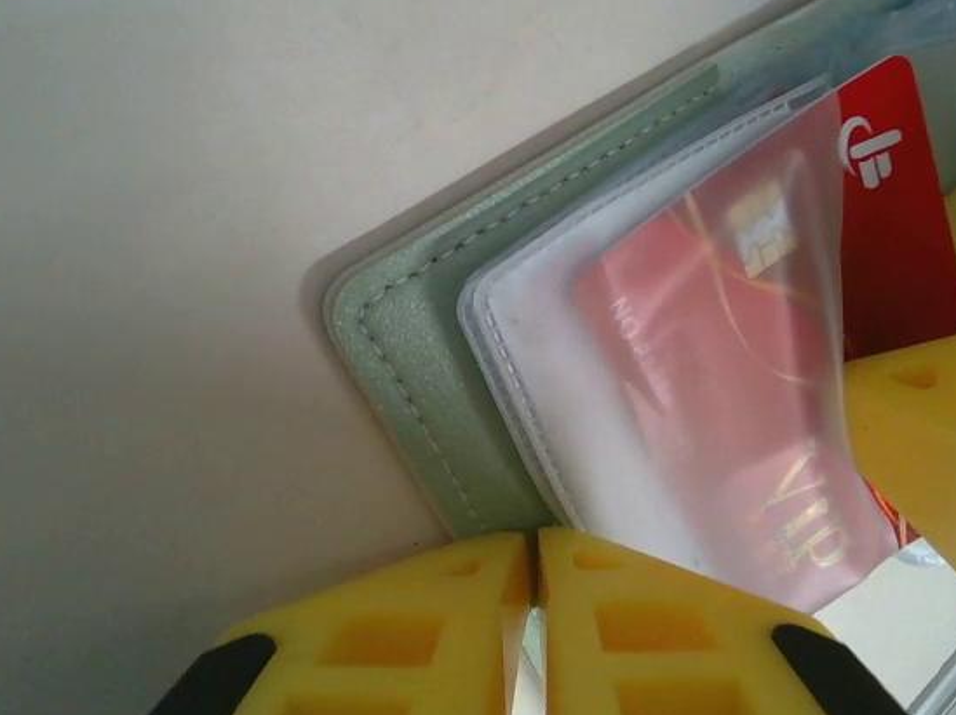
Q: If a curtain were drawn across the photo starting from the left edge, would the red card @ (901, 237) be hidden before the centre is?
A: No
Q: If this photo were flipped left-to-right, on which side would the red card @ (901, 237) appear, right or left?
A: Left
